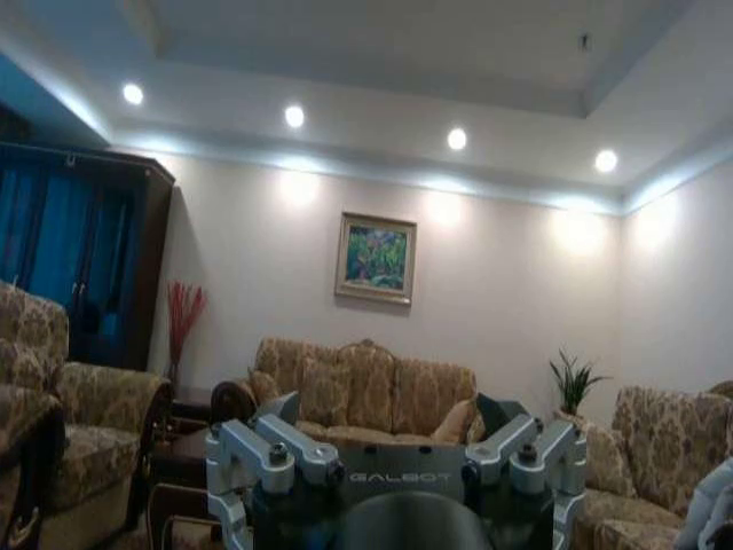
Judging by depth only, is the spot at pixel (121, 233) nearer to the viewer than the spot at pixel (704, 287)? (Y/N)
N
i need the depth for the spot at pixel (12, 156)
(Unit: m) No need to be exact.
3.4 m
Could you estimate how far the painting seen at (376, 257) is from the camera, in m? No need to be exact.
3.8 m
